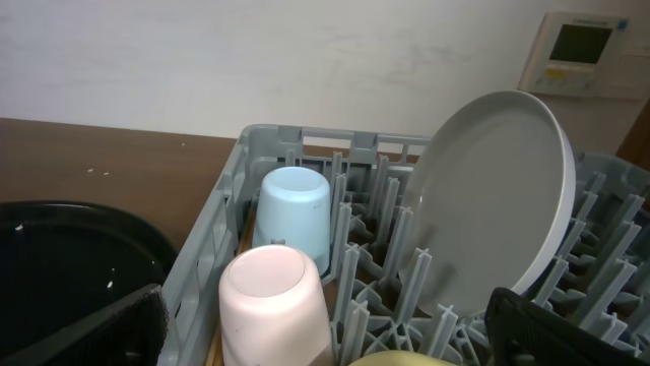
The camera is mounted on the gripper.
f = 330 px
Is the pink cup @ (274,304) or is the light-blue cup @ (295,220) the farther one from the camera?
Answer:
the light-blue cup
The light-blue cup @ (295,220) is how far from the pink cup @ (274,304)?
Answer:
9.6 centimetres
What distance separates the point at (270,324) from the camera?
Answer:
17.1 centimetres
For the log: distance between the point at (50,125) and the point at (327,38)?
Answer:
52.4 centimetres
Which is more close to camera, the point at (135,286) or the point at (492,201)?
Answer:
the point at (492,201)
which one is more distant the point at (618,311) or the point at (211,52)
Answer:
the point at (211,52)
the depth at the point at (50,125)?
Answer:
59.4 centimetres
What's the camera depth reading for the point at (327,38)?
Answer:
52.2 centimetres
